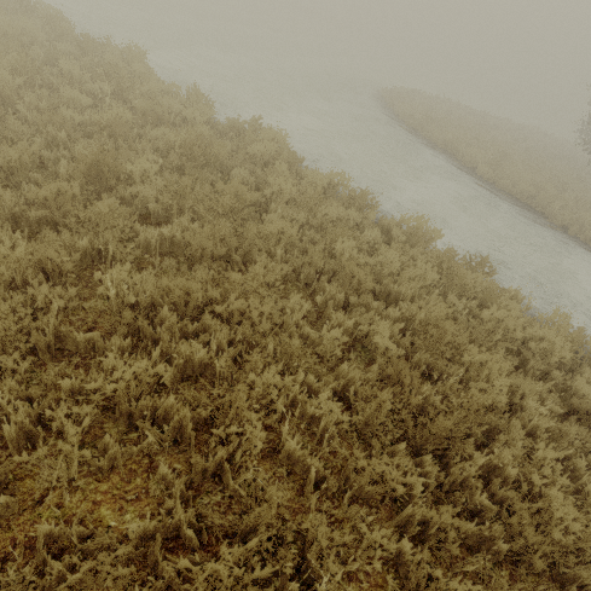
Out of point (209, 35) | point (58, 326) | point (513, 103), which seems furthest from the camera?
point (513, 103)

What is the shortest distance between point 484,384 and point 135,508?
149 inches

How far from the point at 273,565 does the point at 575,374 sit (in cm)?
568

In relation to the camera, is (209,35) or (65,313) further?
(209,35)

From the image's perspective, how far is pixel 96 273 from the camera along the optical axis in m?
3.83

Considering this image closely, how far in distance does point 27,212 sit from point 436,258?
622cm

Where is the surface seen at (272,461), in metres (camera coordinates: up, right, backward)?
(-1.49, -0.20, -3.40)

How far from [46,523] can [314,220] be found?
18.1 ft

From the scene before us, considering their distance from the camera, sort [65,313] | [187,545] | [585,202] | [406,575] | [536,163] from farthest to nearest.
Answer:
[536,163]
[585,202]
[65,313]
[406,575]
[187,545]

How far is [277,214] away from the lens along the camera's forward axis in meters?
6.32

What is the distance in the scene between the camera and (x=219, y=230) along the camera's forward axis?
16.8 ft

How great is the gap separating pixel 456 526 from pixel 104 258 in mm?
4616

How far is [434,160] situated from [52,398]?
15282mm

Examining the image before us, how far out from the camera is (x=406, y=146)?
50.3 feet

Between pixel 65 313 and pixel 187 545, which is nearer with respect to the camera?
pixel 187 545

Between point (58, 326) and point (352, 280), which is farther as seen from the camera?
point (352, 280)

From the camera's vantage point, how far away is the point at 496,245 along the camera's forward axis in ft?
33.0

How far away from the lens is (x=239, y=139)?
8.30 m

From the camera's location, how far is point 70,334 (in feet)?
11.5

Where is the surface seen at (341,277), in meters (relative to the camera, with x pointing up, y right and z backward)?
(0.26, 0.69, -5.79)

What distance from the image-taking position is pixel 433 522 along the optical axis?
3.11 metres
